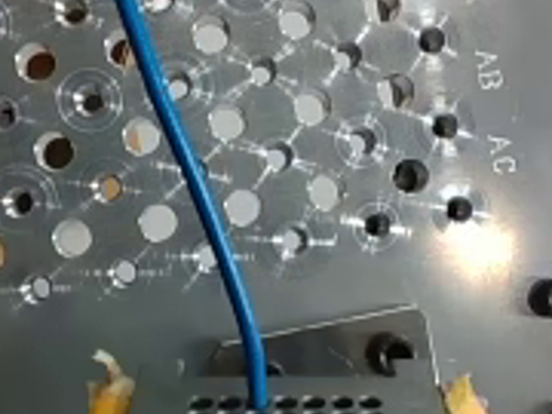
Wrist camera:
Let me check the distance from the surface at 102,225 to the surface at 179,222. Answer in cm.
1.7 cm.
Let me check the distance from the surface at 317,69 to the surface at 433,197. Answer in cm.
4.1 cm.
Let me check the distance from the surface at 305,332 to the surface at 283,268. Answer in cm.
1.6 cm.
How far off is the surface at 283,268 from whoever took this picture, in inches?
8.5 in.
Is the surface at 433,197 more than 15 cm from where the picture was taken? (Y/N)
Y.
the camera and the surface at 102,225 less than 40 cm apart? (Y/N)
Y.
